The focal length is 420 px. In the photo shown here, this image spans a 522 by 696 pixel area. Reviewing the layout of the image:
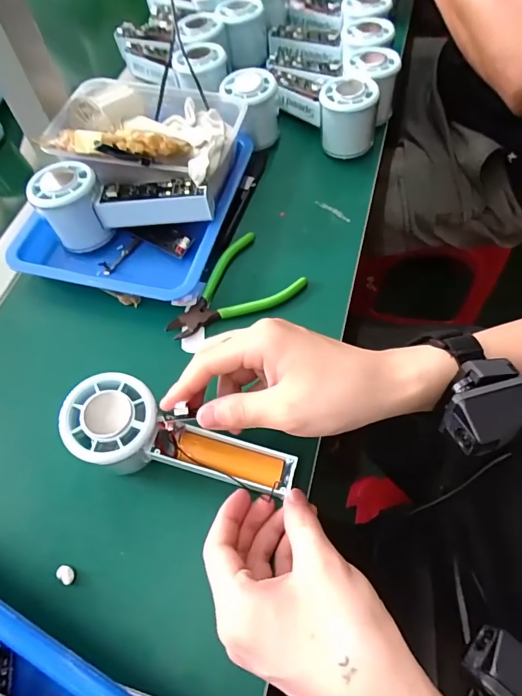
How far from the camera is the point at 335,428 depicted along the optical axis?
24.5cm

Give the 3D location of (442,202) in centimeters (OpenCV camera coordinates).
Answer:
(27.0, -21.7, 62.8)

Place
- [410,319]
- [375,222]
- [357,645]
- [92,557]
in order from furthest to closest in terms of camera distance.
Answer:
[410,319] > [375,222] > [92,557] > [357,645]

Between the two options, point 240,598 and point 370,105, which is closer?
point 240,598

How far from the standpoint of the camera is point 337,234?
41.0 cm

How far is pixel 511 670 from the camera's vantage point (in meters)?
0.195

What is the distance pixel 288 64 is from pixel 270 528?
0.483 m

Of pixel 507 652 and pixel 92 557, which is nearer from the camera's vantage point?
pixel 507 652

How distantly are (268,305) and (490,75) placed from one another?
13.78 inches

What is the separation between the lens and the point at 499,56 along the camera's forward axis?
426mm

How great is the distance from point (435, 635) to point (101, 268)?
39.7 centimetres

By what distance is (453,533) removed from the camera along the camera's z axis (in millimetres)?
331

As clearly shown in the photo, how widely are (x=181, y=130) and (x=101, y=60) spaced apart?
1227 millimetres

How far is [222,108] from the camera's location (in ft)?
1.363

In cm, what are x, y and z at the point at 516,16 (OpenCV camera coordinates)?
(24.7, -32.0, 40.8)

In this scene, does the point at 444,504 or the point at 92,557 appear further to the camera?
the point at 444,504

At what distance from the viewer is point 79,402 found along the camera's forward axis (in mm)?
267

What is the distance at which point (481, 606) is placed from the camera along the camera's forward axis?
0.976 ft

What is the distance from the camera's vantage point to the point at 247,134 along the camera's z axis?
43.6cm

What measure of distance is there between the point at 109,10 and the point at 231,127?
1.168m

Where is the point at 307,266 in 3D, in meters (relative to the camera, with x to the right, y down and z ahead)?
(0.042, -0.075, 0.388)

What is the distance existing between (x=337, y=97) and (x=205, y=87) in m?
0.147

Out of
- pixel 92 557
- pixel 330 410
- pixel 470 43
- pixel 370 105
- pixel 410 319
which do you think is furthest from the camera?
pixel 410 319
